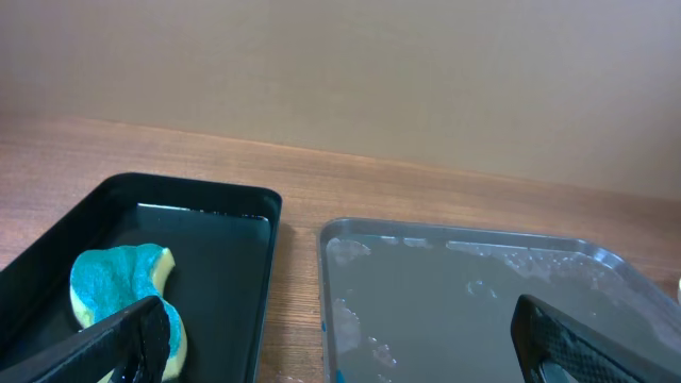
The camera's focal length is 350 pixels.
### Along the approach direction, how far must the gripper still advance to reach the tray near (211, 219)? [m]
The approach-axis offset between the TCP and the tray near (211, 219) is 0.268m.

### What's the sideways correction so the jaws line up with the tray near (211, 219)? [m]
Lining my fingers up with the tray near (211, 219) takes a sideways move of 0.148m to the left.

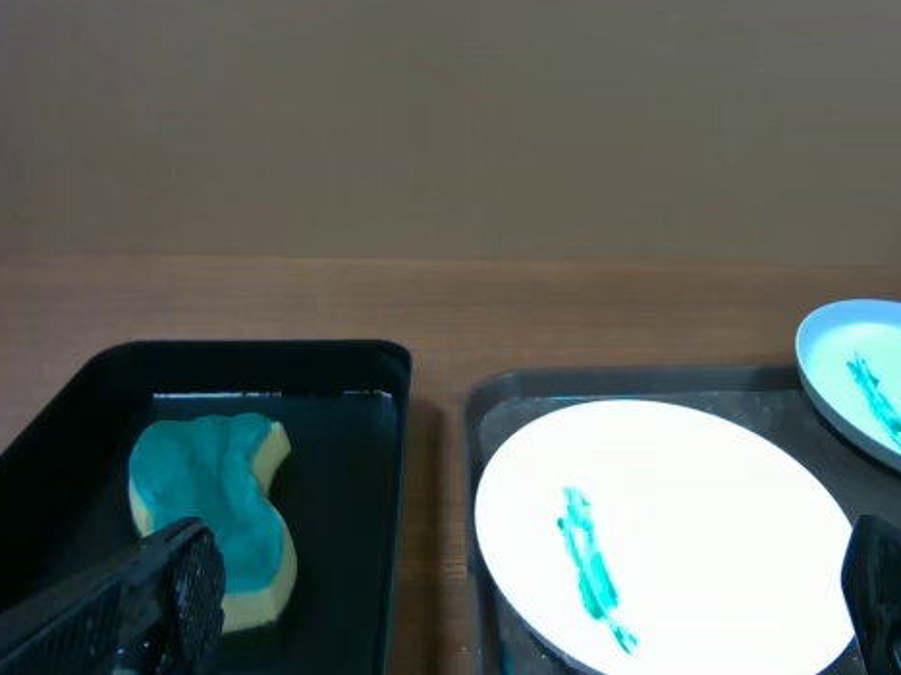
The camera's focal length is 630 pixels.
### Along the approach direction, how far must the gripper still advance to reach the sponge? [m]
The approach-axis offset between the TCP and the sponge is 0.170m.

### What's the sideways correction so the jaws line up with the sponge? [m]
Lining my fingers up with the sponge takes a sideways move of 0.159m to the left.

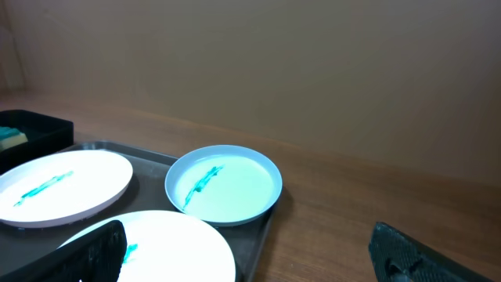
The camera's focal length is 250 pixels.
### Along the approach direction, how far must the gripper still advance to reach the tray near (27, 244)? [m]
The approach-axis offset between the TCP and the tray near (27, 244) is 0.145m.

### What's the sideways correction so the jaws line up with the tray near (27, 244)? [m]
Lining my fingers up with the tray near (27, 244) takes a sideways move of 0.261m to the left.

